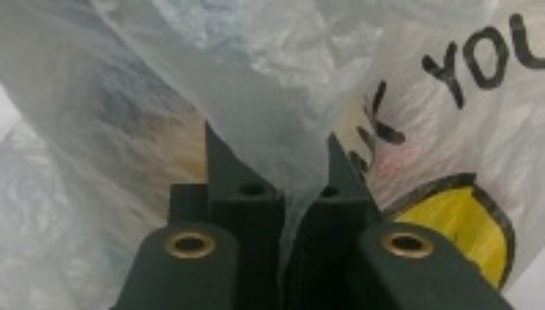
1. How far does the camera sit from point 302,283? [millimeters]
About 89 mm.
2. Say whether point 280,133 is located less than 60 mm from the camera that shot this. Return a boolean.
False
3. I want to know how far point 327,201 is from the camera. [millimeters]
About 88 mm.
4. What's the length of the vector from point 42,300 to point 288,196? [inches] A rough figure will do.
About 8 in.
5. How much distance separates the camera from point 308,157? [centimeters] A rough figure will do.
About 10 cm.
